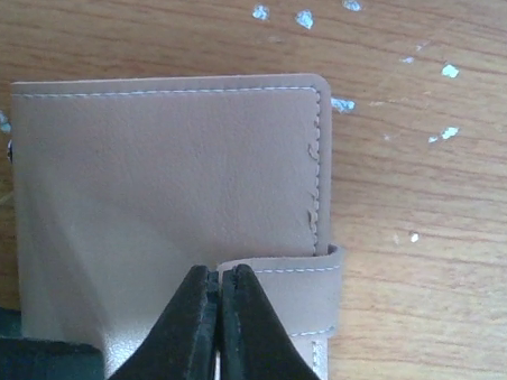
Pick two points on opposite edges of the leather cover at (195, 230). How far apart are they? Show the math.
Actual span ≈ 7.5 cm
Opposite edges: (17, 236), (330, 227)
Apparent span = √((330 − 17)² + (236 − 227)²) = 313 px
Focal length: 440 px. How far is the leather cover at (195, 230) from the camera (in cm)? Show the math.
Distance from the camera = focal length × actual span / apparent span = 440 × 7.5 / 313 = 10.5 cm
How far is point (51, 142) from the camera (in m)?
0.098
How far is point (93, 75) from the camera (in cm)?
11.5
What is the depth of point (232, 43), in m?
0.118
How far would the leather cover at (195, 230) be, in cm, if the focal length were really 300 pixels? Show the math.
Distance from the camera = focal length × actual span / apparent span = 300 × 7.5 / 313 = 7.2 cm
